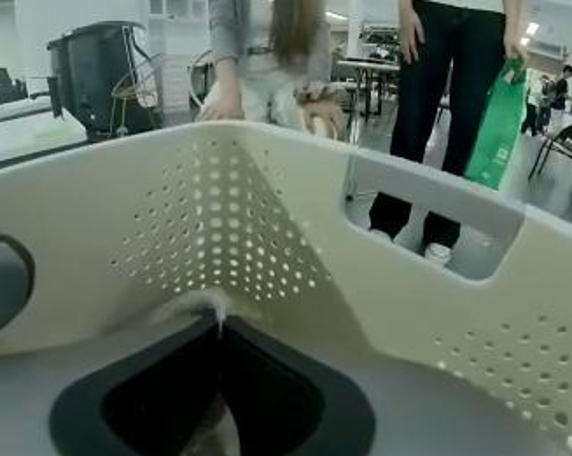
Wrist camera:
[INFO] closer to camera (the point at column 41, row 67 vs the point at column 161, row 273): point at column 161, row 273
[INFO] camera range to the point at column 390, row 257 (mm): 120
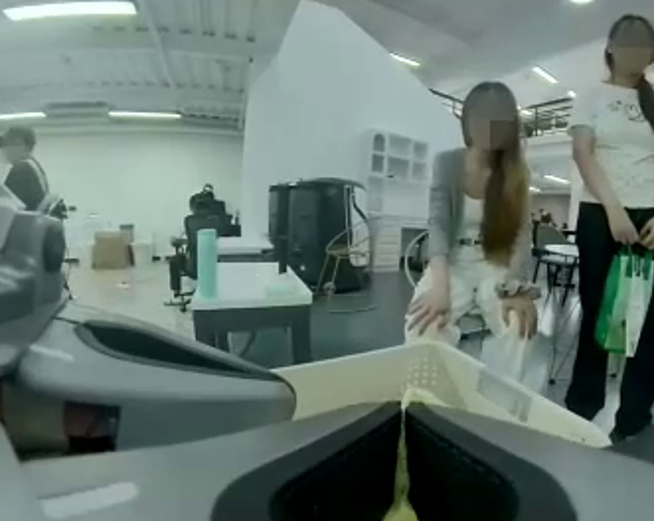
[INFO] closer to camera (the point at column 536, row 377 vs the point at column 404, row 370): point at column 404, row 370
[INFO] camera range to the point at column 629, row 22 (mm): 486
